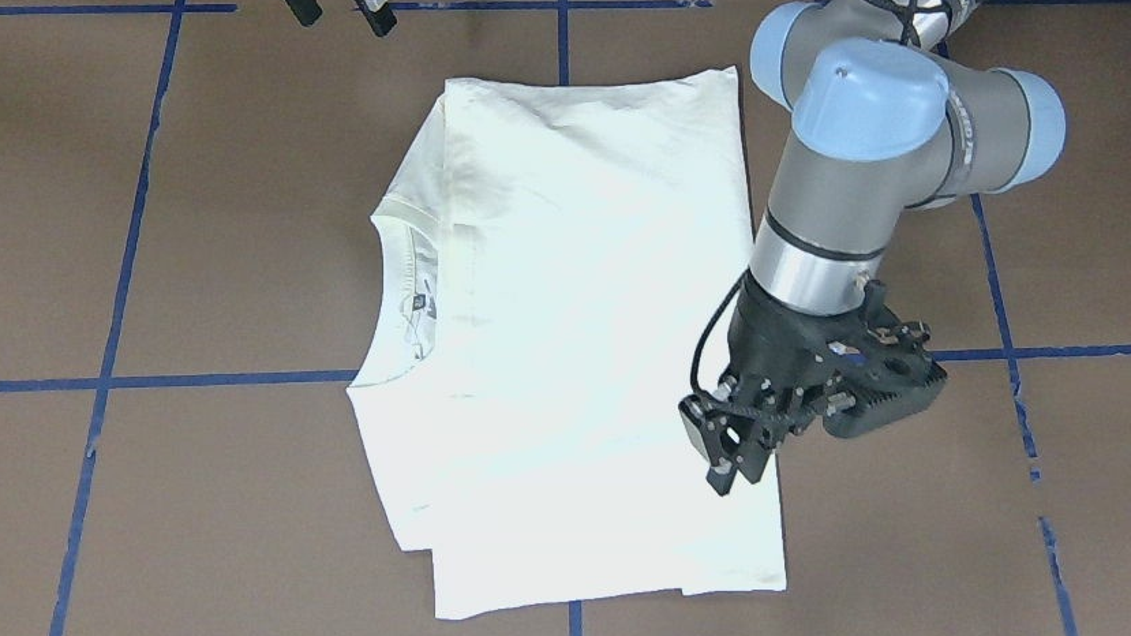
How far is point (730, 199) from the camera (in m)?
0.880
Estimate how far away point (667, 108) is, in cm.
93.0
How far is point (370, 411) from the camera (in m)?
0.802
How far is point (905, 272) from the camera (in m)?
0.885
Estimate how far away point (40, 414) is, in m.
0.793
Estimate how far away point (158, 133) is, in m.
0.915
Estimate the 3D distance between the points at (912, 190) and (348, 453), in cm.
52.2
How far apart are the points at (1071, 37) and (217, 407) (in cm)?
92.8
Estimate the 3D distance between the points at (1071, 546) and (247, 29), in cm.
91.6
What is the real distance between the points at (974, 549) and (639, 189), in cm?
42.7
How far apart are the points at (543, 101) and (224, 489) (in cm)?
45.1
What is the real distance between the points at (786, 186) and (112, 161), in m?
0.685
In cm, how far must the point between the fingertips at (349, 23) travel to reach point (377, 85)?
15.2
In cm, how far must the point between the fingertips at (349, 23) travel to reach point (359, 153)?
15.5
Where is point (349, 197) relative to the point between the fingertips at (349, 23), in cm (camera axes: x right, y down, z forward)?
-2.8, 14.3, 9.2
